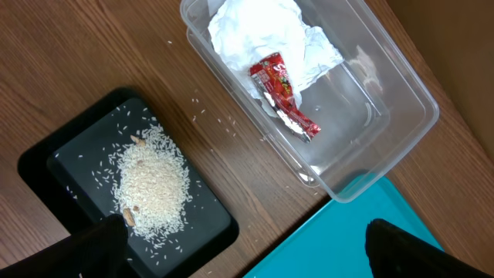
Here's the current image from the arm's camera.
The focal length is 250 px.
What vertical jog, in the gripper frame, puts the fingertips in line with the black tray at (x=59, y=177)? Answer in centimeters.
13.7 cm down

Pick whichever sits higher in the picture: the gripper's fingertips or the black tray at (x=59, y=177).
The black tray at (x=59, y=177)

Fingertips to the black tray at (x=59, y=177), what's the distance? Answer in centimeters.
Approx. 38.6 cm

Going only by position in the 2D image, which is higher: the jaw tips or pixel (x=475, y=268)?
The jaw tips

